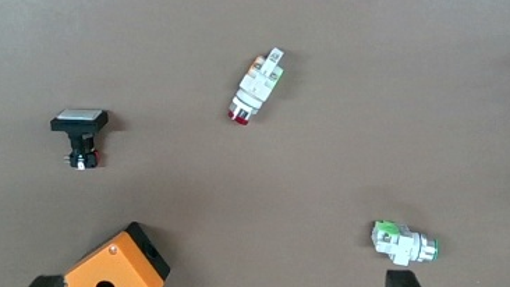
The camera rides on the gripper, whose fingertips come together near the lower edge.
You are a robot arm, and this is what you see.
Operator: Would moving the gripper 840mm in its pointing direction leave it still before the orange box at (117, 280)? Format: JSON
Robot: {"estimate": false}
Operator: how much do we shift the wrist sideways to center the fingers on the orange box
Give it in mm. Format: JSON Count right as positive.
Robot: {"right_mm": -135}
